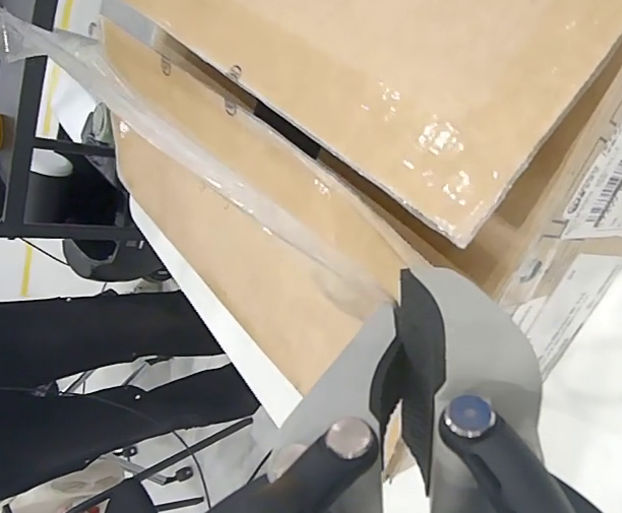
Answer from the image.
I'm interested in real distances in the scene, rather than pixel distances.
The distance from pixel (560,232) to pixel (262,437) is 142.9 cm.
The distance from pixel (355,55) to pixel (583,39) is 8.9 cm.
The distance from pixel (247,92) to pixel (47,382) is 95.2 cm.
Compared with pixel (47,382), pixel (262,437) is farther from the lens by 44.6 cm.
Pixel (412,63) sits 17.5 cm from the camera.
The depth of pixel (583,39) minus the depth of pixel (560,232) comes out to -4.1 cm.
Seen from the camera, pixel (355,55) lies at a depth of 19.4 cm.
